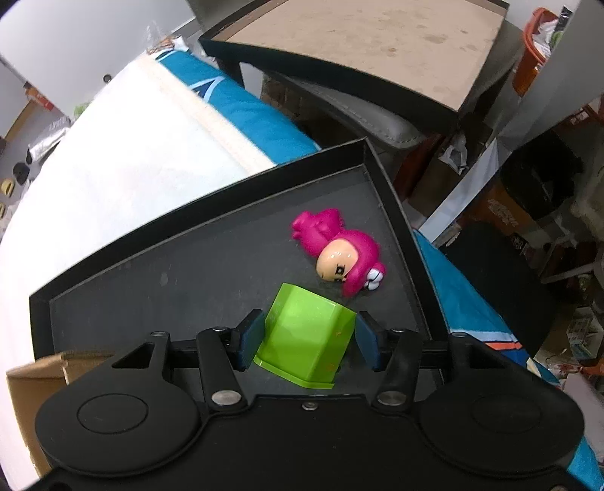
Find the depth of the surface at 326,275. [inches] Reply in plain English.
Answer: The range from the camera to the surface at 326,275 is 6.8 inches.
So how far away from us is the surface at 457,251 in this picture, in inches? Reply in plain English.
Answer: The surface at 457,251 appears at a camera distance of 17.2 inches.
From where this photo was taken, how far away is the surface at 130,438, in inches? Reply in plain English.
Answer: The camera sees the surface at 130,438 at a depth of 1.5 inches.
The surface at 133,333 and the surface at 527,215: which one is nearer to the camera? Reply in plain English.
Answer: Between the surface at 133,333 and the surface at 527,215, the one that comes first in depth is the surface at 133,333.
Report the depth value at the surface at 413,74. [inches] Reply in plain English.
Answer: The camera is separated from the surface at 413,74 by 9.8 inches.
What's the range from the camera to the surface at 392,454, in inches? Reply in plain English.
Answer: The estimated depth of the surface at 392,454 from the camera is 1.6 inches.
